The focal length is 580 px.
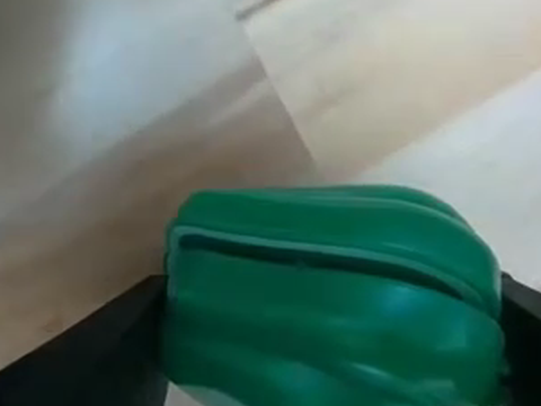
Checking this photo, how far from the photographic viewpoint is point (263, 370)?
81mm

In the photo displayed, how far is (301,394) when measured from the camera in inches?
3.10

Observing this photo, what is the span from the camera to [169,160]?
111 mm

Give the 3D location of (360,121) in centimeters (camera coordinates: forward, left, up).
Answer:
(11.9, -1.8, 1.7)

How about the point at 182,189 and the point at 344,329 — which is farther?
the point at 182,189

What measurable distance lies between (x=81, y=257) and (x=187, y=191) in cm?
2.3

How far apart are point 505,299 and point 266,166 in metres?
0.05

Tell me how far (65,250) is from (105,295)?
0.037 feet

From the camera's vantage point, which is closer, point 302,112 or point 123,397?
point 123,397

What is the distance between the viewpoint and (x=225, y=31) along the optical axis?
0.367 ft

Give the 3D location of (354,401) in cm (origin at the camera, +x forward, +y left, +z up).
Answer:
(7.8, -1.1, -2.7)

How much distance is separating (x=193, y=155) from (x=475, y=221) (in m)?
0.06

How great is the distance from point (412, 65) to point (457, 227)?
4.6 centimetres

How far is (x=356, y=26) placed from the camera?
11.7 cm

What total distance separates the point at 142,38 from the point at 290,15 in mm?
29

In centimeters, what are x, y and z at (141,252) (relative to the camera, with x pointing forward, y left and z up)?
(11.1, 2.5, -0.9)

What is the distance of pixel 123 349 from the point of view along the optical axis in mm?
78

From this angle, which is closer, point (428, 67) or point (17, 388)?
point (17, 388)

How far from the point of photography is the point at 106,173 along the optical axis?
0.358ft

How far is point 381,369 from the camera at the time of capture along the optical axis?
0.08m

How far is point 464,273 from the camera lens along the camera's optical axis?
84 millimetres
